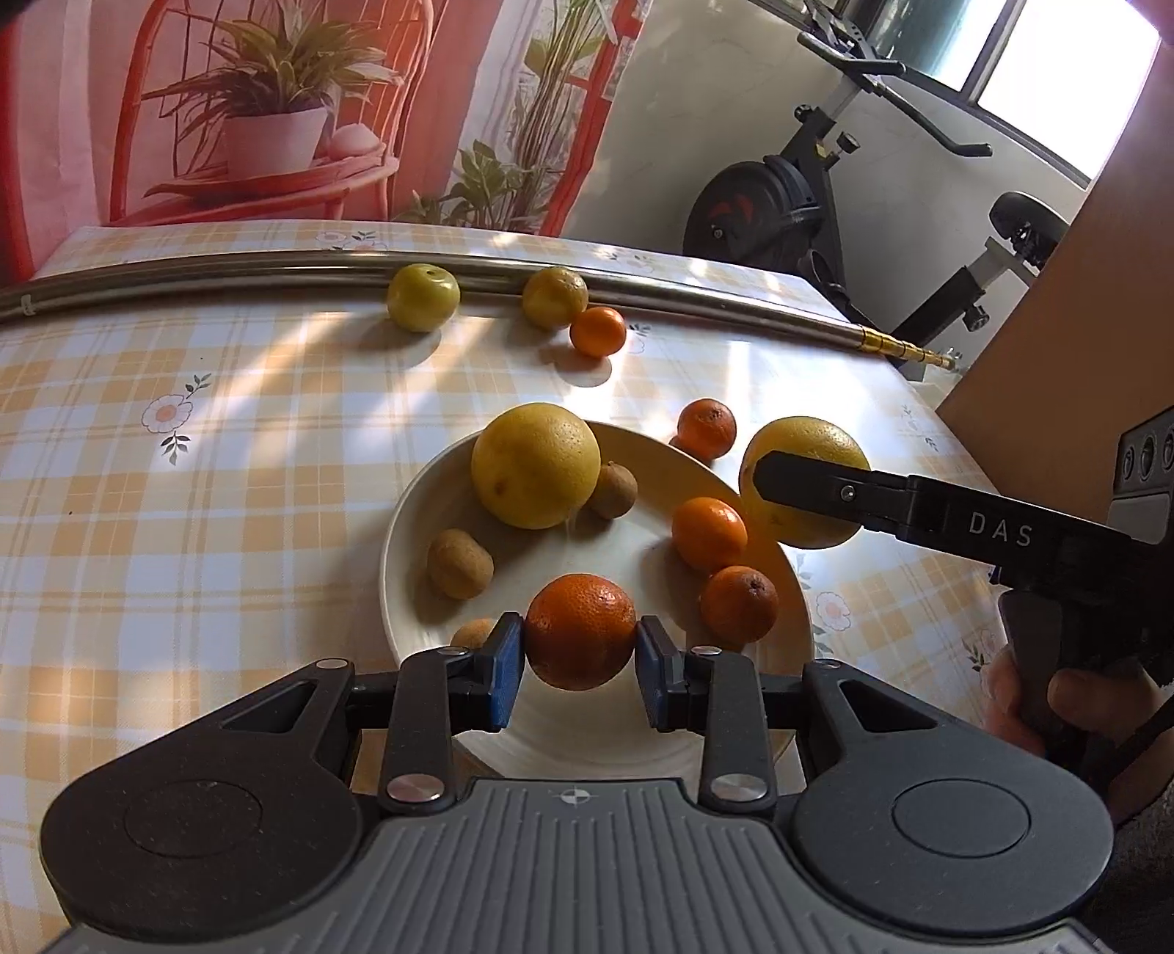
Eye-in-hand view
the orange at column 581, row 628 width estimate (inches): 1.1
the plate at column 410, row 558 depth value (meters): 0.212
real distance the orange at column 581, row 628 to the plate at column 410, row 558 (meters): 0.104
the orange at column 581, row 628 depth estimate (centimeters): 13.3
